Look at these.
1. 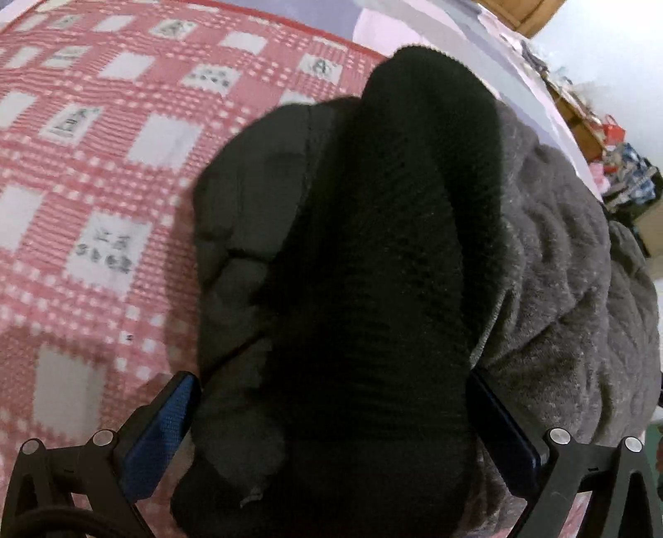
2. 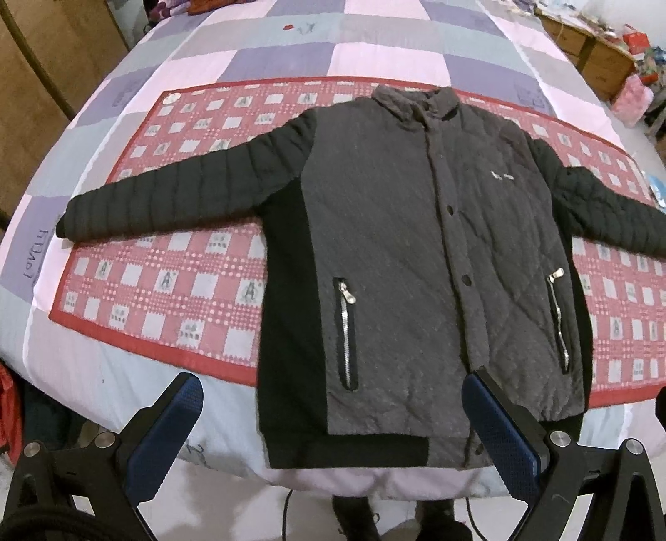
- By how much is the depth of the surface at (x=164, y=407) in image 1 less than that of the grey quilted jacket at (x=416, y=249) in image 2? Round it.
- 27cm
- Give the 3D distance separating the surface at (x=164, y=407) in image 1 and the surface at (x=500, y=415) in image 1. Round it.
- Approx. 11cm
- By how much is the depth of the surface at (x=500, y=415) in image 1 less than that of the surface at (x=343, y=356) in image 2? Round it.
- 23cm
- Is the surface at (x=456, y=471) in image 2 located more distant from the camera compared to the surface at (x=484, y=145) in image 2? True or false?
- False
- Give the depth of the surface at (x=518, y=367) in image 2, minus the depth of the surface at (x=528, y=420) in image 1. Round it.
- 19cm
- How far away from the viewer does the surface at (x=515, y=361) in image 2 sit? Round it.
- Approx. 25cm
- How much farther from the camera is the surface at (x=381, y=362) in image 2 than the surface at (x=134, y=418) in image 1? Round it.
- 23cm
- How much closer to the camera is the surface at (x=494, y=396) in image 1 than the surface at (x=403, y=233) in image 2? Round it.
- 28cm
